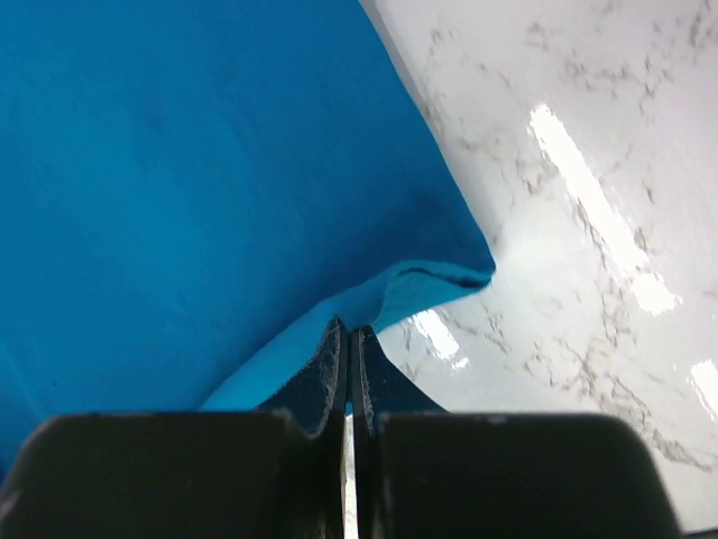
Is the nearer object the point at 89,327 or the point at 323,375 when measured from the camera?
the point at 323,375

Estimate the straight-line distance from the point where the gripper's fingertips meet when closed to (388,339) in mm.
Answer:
105

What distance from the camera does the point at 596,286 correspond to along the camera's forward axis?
207 millimetres

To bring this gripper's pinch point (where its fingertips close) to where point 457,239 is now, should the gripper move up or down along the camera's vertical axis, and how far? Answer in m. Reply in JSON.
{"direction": "up", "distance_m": 0.036}

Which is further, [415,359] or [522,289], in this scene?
[415,359]

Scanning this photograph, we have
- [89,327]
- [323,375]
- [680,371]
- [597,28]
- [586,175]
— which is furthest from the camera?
[89,327]

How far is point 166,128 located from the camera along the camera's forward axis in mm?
235

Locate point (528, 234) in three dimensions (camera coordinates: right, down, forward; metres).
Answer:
(0.081, -0.017, 0.206)

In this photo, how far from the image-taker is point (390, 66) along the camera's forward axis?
0.194 meters

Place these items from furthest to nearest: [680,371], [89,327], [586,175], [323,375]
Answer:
[89,327] → [680,371] → [586,175] → [323,375]

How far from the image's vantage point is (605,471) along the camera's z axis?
0.031 metres

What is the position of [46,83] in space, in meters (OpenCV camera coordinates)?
(-0.175, -0.105, 0.244)

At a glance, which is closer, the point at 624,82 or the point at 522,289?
the point at 624,82

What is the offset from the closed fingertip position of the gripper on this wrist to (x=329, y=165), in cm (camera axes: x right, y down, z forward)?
(-1.2, -7.3, 7.0)

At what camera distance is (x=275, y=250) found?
0.247 metres

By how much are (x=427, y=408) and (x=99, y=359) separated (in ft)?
1.051

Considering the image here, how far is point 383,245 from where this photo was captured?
0.226 meters

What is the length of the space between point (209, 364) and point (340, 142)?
175 mm

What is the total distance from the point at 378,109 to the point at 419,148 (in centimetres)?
2.6

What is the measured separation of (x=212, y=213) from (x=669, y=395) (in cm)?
25.9

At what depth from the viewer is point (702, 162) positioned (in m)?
0.176

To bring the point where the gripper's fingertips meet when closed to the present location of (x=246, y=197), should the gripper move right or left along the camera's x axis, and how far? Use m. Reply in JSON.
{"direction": "left", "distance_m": 0.058}

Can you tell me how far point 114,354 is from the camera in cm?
31.5

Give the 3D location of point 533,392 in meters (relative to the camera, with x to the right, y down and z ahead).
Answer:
(0.096, 0.067, 0.238)

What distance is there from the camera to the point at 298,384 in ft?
0.300

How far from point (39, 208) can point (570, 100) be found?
314 mm

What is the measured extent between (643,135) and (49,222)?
1.111ft
